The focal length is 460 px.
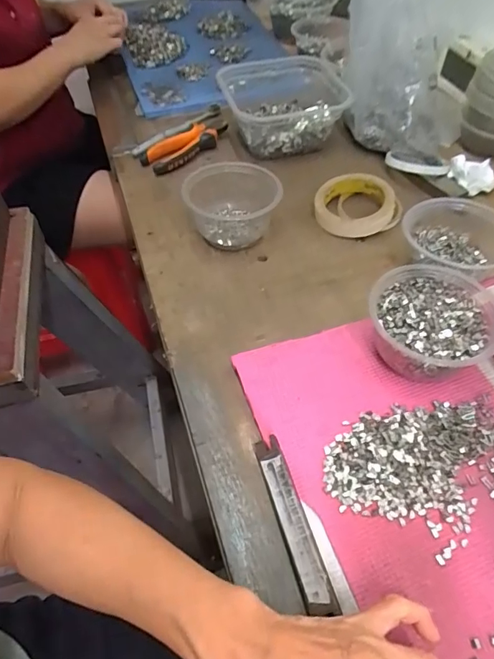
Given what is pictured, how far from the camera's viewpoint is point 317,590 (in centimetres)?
32.0

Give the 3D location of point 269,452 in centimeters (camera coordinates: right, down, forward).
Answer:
(1.9, 10.4, 39.1)

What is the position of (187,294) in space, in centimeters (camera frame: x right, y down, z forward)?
(-6.7, -3.9, 52.4)

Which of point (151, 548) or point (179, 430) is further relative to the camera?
point (179, 430)

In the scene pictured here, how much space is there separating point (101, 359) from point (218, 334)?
0.573 m

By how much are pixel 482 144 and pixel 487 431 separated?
466mm

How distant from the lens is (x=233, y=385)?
44.3 cm

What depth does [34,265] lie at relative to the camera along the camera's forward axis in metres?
0.668

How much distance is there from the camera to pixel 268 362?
1.480ft

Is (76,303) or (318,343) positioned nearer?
(318,343)

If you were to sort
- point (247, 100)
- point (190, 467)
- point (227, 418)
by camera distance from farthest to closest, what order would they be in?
1. point (190, 467)
2. point (247, 100)
3. point (227, 418)

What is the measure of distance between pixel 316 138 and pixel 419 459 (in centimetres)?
48.6

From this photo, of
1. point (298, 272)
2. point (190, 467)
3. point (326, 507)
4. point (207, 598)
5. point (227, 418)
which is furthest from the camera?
point (190, 467)

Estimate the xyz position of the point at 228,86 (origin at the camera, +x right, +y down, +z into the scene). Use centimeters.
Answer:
(-2.9, -39.5, 75.4)

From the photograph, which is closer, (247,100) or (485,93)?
(485,93)

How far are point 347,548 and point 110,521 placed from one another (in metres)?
0.176

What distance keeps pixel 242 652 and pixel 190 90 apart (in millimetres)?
806

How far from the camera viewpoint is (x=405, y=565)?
0.339 metres

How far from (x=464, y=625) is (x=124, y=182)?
610 millimetres

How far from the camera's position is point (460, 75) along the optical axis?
79.2cm

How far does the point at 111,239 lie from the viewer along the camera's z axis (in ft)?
3.009

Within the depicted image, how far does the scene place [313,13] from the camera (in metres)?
0.897

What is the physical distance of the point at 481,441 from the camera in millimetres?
392
